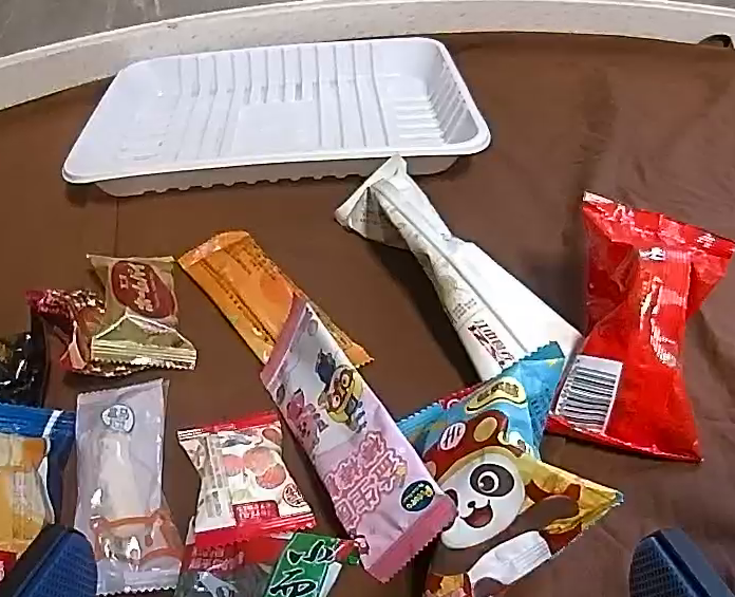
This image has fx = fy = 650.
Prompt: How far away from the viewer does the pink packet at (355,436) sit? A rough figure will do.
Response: 24 cm

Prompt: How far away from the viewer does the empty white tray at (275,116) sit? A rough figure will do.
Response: 49 cm

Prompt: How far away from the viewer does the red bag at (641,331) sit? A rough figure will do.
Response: 25 cm

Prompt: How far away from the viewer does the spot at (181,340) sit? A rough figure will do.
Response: 31 cm

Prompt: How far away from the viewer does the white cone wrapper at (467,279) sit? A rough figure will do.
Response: 30 cm

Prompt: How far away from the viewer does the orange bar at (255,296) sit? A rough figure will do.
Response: 33 cm

